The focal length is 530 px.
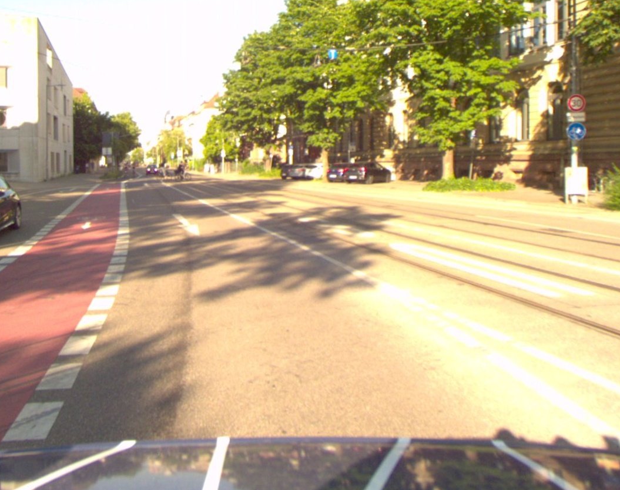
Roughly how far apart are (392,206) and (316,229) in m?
7.30

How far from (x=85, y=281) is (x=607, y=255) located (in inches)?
342

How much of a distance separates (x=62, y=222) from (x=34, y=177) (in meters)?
30.7

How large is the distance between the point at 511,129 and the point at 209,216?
21556 millimetres

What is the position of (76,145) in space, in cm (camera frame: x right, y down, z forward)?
(-3391, -1410, 7157)

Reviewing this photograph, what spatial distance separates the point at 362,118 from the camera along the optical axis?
49326mm

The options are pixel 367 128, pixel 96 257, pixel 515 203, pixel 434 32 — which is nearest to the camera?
pixel 96 257

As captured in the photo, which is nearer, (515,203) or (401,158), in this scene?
(515,203)

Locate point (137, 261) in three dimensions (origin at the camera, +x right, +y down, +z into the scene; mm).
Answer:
(-3058, 288, 9067)

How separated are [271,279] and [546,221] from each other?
1042cm

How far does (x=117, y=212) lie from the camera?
55.9 ft

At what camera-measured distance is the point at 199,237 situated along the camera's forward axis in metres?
11.8

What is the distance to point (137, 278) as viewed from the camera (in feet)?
25.6

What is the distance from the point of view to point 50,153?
1815 inches

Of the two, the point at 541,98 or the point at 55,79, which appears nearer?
the point at 541,98

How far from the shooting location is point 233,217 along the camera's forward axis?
51.9ft

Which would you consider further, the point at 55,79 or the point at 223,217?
the point at 55,79

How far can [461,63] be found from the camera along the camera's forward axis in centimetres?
2761

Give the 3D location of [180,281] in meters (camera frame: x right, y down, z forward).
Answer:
(-1.94, 0.52, 7.68)

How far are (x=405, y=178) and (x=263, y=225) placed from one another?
29.1 metres

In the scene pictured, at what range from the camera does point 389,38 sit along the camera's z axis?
920 inches

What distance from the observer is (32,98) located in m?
39.6

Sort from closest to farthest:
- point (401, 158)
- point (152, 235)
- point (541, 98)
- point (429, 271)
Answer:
point (429, 271)
point (152, 235)
point (541, 98)
point (401, 158)
